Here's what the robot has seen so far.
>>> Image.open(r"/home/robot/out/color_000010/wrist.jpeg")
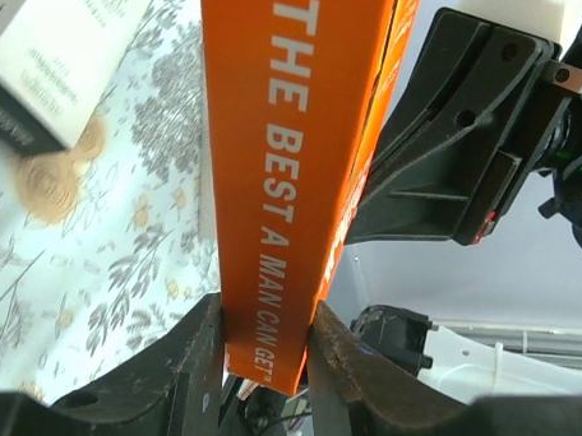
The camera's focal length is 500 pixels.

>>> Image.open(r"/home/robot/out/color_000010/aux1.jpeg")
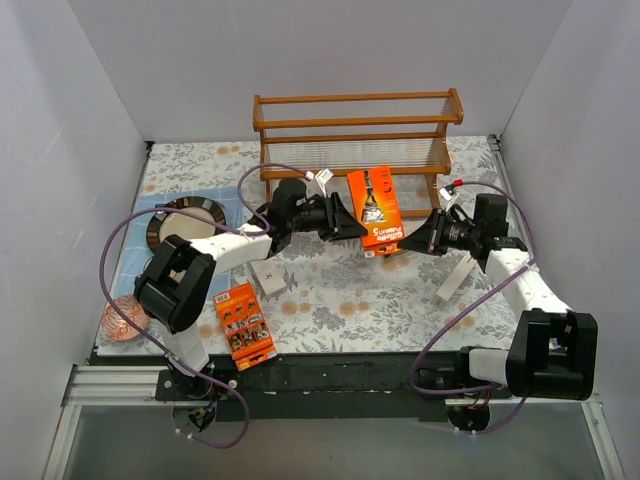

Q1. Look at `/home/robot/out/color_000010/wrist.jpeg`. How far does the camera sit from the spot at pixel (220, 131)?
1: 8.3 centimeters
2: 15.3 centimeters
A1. 1

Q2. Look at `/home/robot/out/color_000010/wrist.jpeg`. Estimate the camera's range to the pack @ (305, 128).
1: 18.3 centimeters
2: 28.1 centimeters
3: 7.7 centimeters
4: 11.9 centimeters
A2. 3

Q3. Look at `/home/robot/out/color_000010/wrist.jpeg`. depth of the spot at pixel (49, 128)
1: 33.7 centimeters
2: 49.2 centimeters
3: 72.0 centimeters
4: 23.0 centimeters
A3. 4

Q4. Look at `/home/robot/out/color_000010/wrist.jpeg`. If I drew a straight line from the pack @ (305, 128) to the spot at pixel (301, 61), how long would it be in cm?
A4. 1.1 centimeters

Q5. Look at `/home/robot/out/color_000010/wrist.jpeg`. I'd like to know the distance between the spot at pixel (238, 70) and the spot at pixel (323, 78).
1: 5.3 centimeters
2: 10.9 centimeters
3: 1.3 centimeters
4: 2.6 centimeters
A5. 3

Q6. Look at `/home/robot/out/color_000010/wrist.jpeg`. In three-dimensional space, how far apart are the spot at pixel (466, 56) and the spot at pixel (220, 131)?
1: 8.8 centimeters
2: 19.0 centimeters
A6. 2

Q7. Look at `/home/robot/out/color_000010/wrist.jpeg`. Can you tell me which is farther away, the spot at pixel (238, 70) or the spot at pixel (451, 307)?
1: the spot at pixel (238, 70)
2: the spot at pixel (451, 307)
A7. 2

